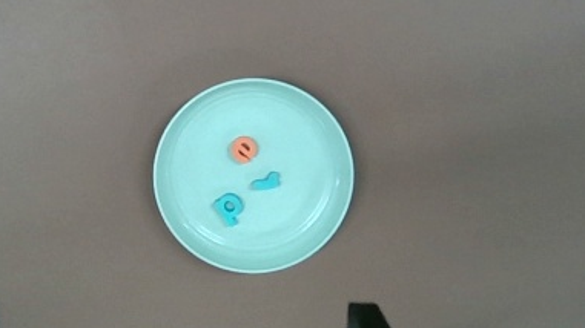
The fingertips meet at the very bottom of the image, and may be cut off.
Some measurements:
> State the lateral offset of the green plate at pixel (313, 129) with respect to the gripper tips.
Right 11.2 centimetres.
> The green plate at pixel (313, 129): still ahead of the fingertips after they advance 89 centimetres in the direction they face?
No.
